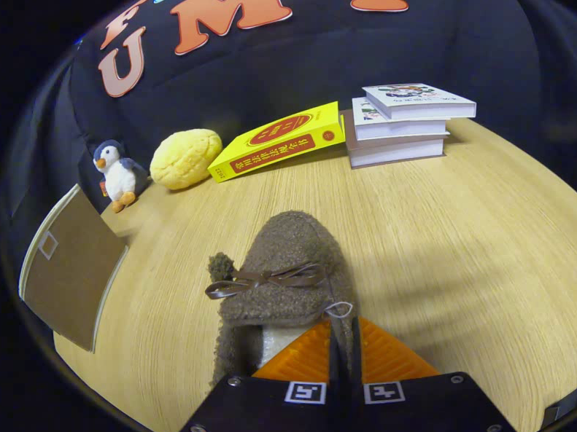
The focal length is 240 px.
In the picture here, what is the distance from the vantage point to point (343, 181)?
34.6cm

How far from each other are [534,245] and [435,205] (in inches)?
5.13

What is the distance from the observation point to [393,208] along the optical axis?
26.1 cm

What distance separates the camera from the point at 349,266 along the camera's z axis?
21.0 centimetres

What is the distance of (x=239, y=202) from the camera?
1.274 ft

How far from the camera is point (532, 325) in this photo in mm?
83

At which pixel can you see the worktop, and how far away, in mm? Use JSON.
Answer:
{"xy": [493, 242], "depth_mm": 164}

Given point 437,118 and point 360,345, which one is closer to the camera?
point 360,345

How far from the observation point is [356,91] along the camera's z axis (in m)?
0.571

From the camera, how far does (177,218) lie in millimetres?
418

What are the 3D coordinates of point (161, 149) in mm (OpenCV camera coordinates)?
(-293, -166, 464)

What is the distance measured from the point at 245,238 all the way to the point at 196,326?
0.139 m

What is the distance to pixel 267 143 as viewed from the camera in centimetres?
41.0

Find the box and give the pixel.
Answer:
[69, 272]

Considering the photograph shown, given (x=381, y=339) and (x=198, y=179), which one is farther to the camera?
(x=198, y=179)

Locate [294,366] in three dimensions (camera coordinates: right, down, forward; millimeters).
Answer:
(-2, 75, 85)

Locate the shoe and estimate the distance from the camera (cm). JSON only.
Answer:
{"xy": [288, 280], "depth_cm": 14.7}

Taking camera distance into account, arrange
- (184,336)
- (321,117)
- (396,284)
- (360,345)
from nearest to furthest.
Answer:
1. (360,345)
2. (396,284)
3. (184,336)
4. (321,117)

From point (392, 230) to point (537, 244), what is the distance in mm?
160

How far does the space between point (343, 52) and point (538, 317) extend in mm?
735
